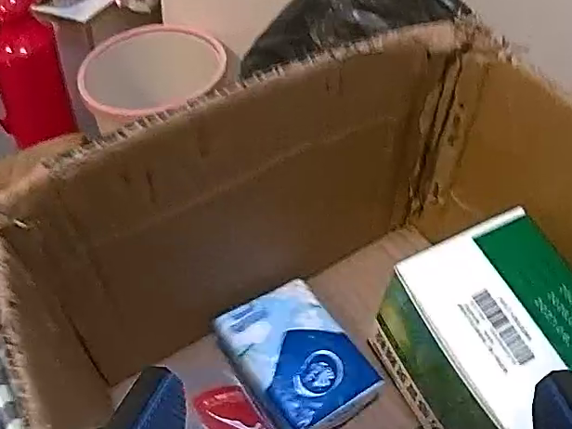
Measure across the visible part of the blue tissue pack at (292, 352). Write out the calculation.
Real span ≈ 7.5 cm
Edges: (252, 299), (343, 421)
Apparent span = √((343 − 252)² + (421 − 299)²) = 152 px
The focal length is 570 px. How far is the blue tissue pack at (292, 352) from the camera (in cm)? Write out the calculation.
Distance = focal length × real span / apparent span = 570 × 7.5 / 152 = 28.1 cm
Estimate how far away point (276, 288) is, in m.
0.30
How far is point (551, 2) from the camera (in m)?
0.63
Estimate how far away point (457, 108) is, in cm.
27.2
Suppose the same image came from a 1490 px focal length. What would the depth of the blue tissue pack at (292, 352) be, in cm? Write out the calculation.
Distance = focal length × real span / apparent span = 1490 × 7.5 / 152 = 73.5 cm
